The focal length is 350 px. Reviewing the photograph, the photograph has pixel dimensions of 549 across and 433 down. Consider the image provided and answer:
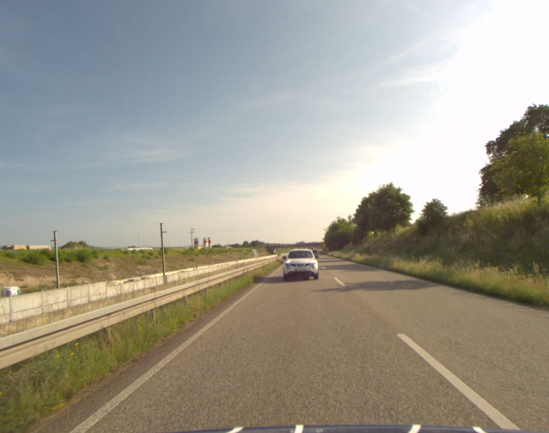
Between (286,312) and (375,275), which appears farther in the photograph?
(375,275)

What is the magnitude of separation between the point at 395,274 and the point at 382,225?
2798 centimetres

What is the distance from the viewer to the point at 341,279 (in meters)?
17.0

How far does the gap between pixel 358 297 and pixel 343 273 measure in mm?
10052

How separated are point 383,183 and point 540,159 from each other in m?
29.4

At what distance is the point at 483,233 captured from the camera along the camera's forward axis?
67.2 ft

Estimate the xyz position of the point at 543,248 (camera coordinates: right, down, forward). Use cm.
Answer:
(1116, 131, 1342)

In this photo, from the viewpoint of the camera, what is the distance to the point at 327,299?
35.0ft

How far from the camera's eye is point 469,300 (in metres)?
9.38

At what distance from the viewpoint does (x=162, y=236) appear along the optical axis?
144 ft

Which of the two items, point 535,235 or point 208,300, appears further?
point 535,235

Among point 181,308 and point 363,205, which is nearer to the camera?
point 181,308

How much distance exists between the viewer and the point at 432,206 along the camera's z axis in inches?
1231

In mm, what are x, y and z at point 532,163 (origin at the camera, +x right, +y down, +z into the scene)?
(12935, -2633, 16726)

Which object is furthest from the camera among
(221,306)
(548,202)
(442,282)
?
(548,202)

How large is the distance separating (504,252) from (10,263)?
223 feet

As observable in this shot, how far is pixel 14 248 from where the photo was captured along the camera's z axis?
228 ft

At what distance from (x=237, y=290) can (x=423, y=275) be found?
28.5 feet

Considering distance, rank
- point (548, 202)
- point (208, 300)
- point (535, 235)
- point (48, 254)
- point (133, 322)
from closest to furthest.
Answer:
point (133, 322)
point (208, 300)
point (535, 235)
point (548, 202)
point (48, 254)

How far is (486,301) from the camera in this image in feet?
30.1

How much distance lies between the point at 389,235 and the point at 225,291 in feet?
124

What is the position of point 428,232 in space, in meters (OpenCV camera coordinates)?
(14.20, 1.54, 30.77)

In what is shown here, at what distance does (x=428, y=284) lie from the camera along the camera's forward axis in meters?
13.4
